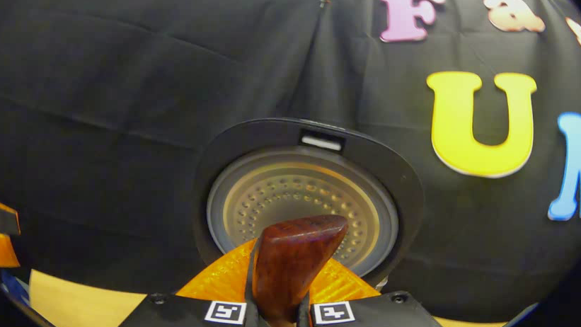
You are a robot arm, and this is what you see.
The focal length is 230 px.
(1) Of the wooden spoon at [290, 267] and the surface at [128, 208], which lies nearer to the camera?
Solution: wooden spoon at [290, 267]
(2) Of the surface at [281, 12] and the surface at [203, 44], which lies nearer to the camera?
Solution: surface at [203, 44]
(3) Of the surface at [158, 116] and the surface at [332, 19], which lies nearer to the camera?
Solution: surface at [158, 116]
